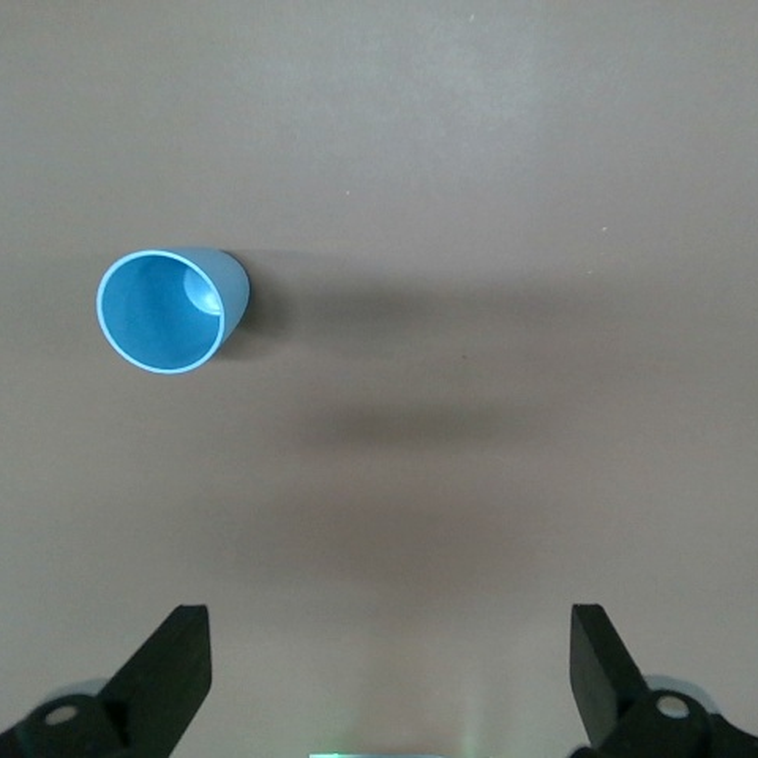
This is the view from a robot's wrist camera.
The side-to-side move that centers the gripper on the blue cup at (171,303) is 183 mm to the left.
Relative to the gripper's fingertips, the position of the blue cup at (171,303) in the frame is higher.
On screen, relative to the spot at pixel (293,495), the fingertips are lower.
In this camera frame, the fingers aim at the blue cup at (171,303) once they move up.
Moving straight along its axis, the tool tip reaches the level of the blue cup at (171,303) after 297 mm.
